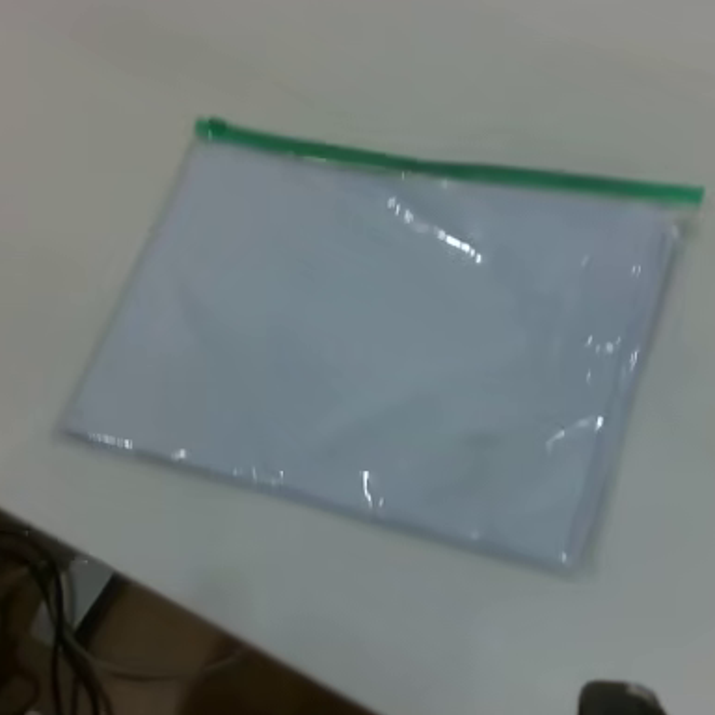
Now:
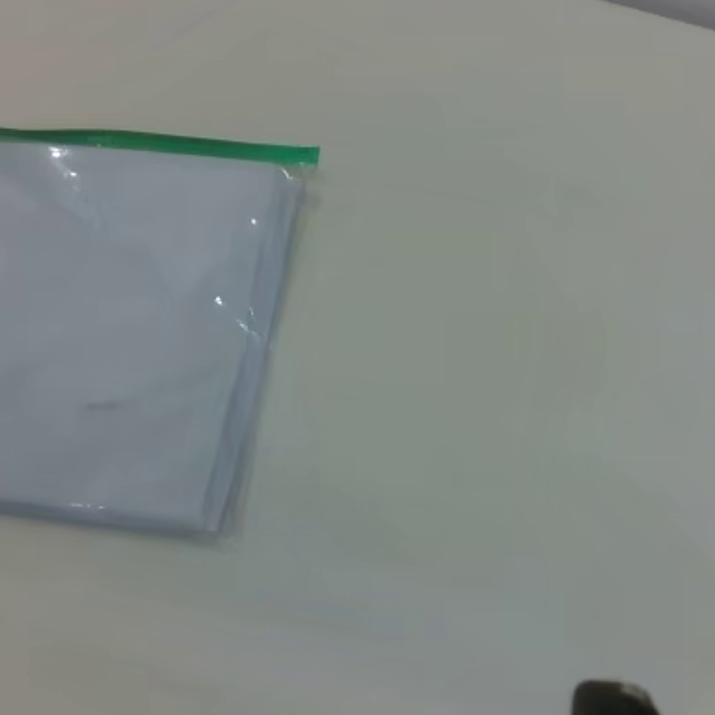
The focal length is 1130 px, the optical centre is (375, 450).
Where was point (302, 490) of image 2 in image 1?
[656, 539]
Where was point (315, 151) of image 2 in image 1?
[701, 192]
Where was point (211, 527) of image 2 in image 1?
[570, 564]
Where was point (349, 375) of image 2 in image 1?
[711, 427]
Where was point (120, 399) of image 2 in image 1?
[499, 435]
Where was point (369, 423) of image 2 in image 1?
out of view
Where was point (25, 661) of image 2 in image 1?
[410, 664]
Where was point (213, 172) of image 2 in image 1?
[598, 210]
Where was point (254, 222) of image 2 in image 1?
[632, 270]
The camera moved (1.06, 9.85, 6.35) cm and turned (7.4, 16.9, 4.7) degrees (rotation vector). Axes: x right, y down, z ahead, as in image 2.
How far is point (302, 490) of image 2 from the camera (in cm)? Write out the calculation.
Same point in image 1: (656, 539)
Lens distortion: small
Corrected for the turn = (656, 539) rotated by (-7.4, -16.9, -4.7) degrees = (331, 675)
Parallax in y = 675 - 490 = 185 px
Pixels from centre = 675 - 450 = 225 px
Depth = (focal length × move down - pixels from centre × move ahead) / parallax = (1130 × 9.85 - 225 × 6.35) / 185 = (11130.5 - 1428.75) / 185 = 9701.75 / 185 = 52.4 cm
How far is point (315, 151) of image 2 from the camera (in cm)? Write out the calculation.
Same point in image 1: (701, 192)
Lens distortion: small
Corrected for the turn = (701, 192) rotated by (-7.4, -16.9, -4.7) degrees = (341, 338)
Parallax in y = 338 - 151 = 187 px
Pixels from centre = 338 - 450 = -112 px
Depth = (focal length × move down - pixels from centre × move ahead) / parallax = (1130 × 9.85 - (-112) × 6.35) / 187 = (11130.5 - (-711.2)) / 187 = 11841.7 / 187 = 63.3 cm
